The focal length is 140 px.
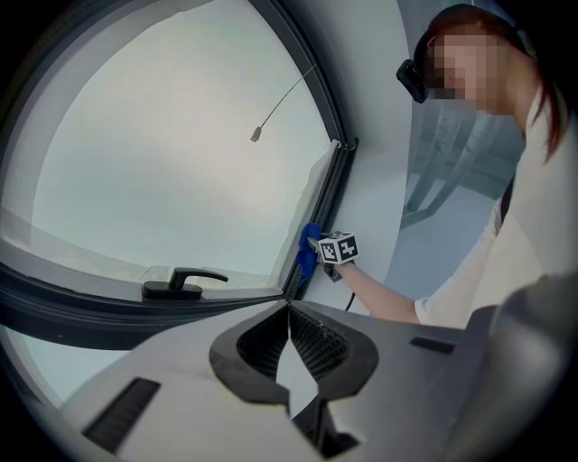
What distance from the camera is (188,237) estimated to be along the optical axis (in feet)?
0.771

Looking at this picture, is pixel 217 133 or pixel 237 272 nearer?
pixel 217 133

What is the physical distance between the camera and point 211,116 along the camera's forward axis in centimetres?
19.2

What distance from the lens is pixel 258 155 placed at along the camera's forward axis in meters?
0.306

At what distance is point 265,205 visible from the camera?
37.6 centimetres

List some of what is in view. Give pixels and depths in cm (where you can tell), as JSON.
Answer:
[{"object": "cloth", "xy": [309, 259], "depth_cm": 48.5}, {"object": "dark window handle", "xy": [180, 282]}]

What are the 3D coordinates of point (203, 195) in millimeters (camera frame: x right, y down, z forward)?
(-163, -74, 238)

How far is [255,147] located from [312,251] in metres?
0.373

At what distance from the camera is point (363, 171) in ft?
1.795

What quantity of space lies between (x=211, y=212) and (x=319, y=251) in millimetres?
307

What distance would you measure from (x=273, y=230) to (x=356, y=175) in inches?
18.31

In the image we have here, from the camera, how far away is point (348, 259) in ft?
1.047

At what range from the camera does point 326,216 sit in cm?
54.3

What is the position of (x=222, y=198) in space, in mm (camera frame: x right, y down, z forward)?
(-137, -75, 271)

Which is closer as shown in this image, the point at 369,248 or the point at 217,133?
the point at 217,133

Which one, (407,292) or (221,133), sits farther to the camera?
(407,292)

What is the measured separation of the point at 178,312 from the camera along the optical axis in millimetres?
189

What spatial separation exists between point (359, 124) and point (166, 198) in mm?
791
